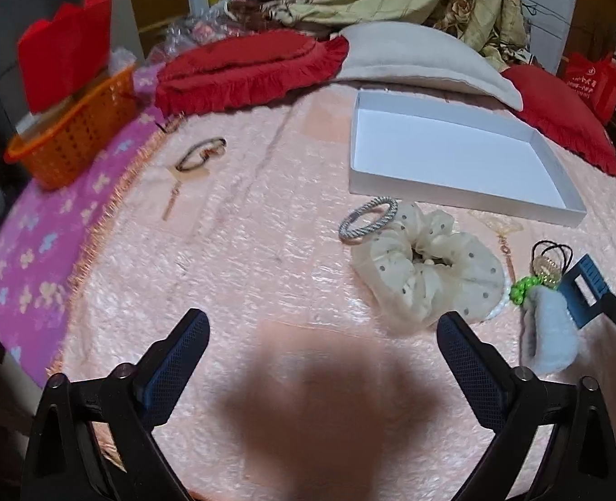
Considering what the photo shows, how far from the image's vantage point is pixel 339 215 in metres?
0.28

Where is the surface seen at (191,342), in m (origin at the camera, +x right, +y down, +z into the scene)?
(-0.044, 0.035, 0.095)

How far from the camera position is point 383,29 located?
0.43 m

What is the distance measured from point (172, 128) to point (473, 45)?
106.2 cm

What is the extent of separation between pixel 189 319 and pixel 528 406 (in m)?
0.12

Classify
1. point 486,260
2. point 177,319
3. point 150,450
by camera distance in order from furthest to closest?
point 177,319 → point 486,260 → point 150,450

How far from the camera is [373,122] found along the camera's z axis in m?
0.37

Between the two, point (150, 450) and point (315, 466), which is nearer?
point (150, 450)

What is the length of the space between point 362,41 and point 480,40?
0.71m

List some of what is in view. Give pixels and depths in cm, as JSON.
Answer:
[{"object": "bedspread", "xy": [258, 251], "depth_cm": 25.5}]

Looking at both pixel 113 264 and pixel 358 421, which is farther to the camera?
pixel 113 264

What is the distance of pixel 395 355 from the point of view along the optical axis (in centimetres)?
19.5

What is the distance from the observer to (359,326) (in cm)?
21.0

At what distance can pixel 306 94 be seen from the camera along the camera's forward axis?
1.339ft

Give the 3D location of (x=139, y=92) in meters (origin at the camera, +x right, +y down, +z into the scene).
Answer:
(-0.425, -0.384, 0.519)

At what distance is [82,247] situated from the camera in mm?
269

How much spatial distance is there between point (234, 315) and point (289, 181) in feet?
0.53

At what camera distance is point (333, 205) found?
285 millimetres
